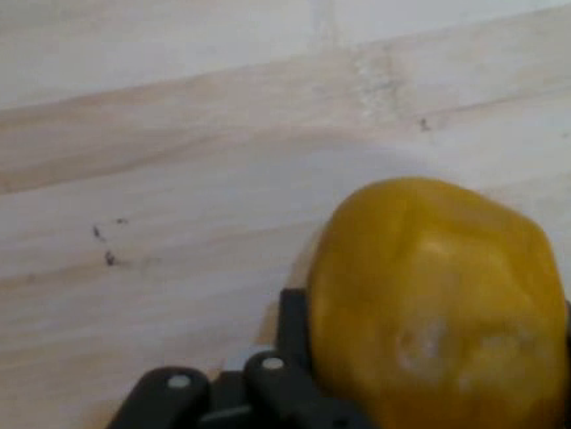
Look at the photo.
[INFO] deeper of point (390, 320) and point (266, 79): Point (266, 79)
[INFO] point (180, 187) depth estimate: 8.8 in
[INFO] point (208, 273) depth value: 8.6 in
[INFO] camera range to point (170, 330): 8.5 in
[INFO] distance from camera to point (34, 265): 8.6 in
